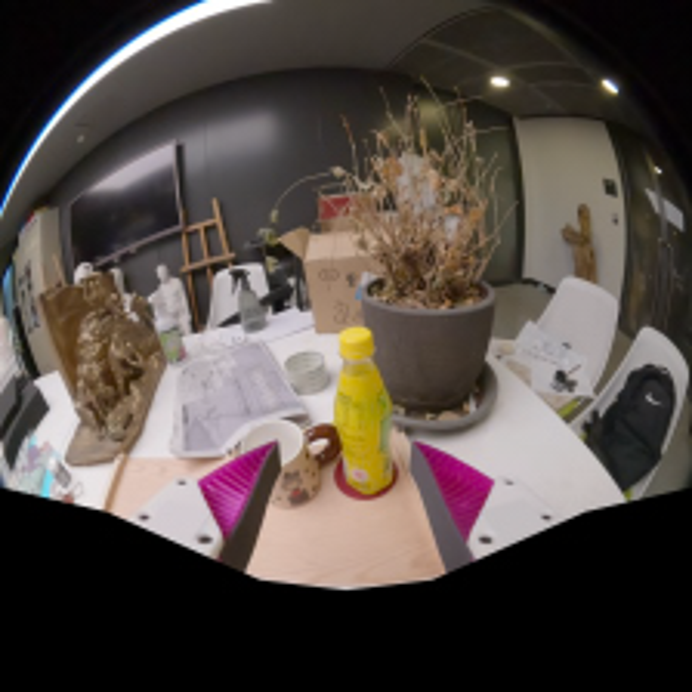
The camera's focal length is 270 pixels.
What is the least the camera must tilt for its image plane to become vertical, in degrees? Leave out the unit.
29

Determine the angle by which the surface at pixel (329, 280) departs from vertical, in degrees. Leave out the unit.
0

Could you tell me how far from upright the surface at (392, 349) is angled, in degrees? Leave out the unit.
5

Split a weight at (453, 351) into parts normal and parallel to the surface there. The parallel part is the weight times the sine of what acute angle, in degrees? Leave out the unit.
87

